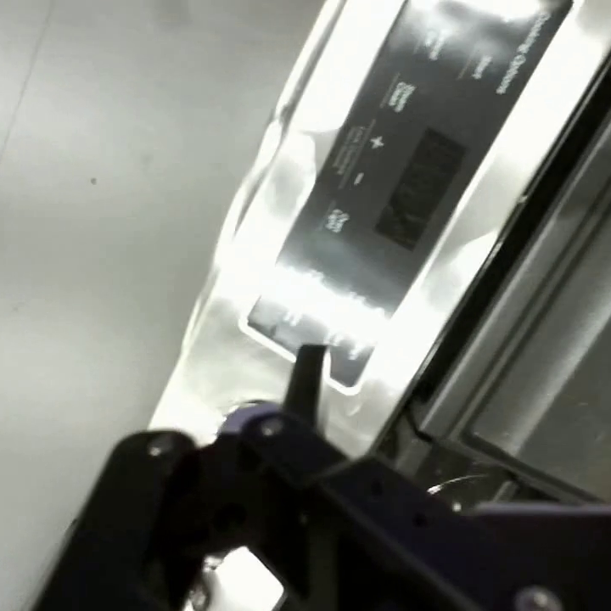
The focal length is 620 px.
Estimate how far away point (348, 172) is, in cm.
34.3
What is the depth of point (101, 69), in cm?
33.6
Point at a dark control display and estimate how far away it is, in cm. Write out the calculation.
Location: (462, 52)
Edge pixels: (340, 128), (461, 196)
Size in pixels = sqrt((461 - 340)**2 + (196 - 128)**2) = 139 px
Physical size ~ 7.5 cm
Distance from the camera = focal length * physical size / size in pixels = 620 * 7.5 / 139 = 33.5 cm
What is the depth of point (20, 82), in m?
0.335
